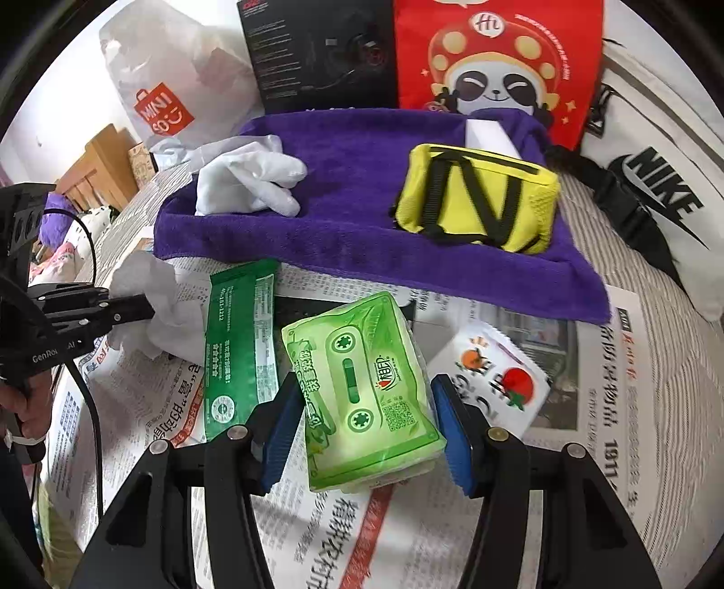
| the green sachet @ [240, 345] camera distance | 16 centimetres. |
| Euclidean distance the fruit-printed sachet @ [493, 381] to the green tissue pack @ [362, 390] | 8 centimetres. |
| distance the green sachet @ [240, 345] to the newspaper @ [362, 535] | 13 centimetres. |
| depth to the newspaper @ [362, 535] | 10 centimetres. |
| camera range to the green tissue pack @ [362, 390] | 10 centimetres. |
